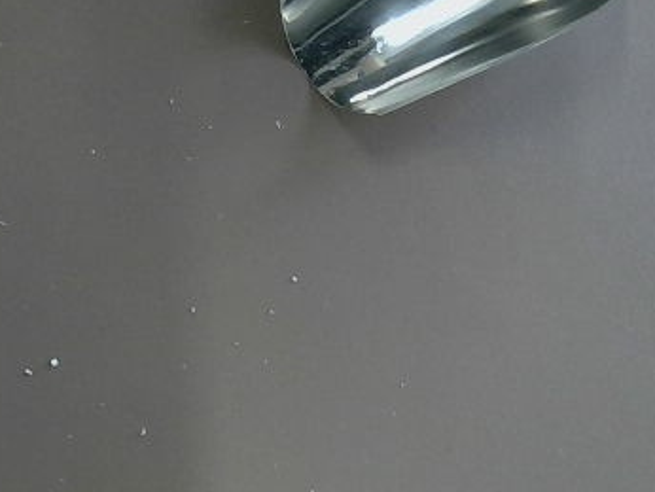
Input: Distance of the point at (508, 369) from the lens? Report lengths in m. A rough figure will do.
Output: Roughly 0.36 meters.
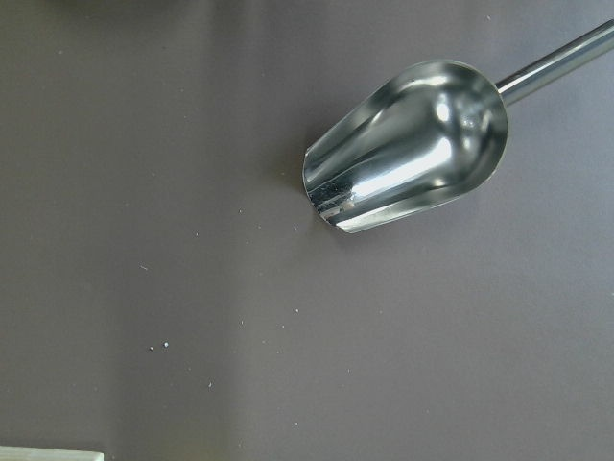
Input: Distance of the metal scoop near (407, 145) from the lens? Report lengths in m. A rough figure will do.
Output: Roughly 0.32 meters.
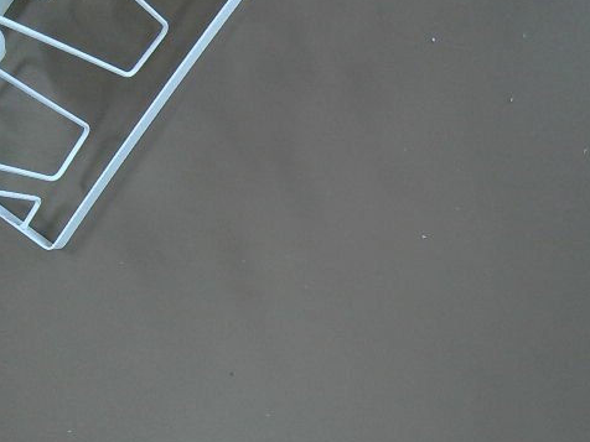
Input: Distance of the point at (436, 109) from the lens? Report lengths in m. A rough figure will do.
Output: Roughly 0.39 meters.
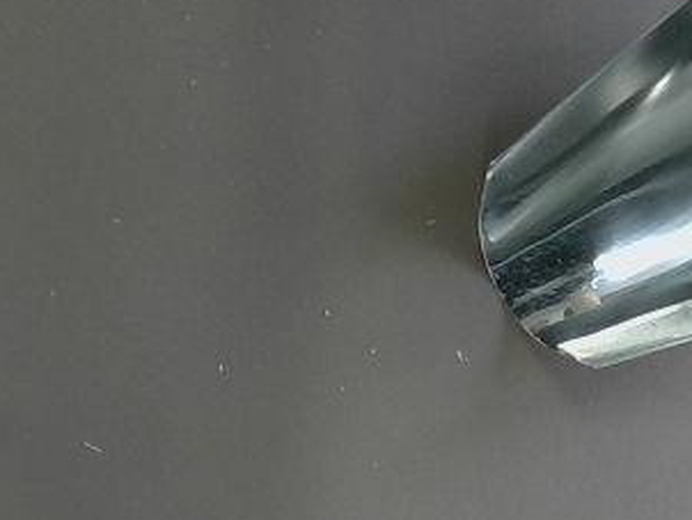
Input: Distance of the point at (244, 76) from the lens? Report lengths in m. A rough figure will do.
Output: Roughly 0.35 meters.
